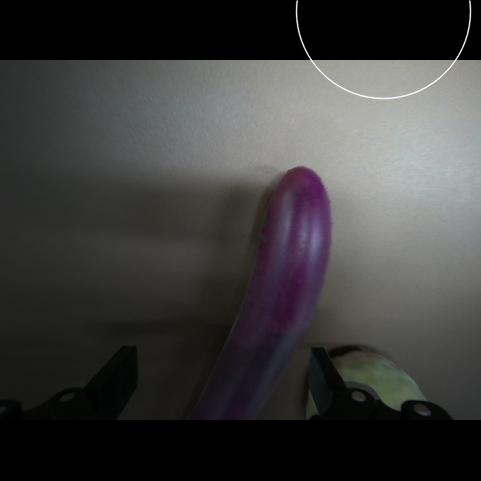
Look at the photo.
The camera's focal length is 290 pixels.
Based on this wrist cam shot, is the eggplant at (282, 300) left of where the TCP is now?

No

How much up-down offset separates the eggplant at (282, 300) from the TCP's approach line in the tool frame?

Up: 3.5 cm

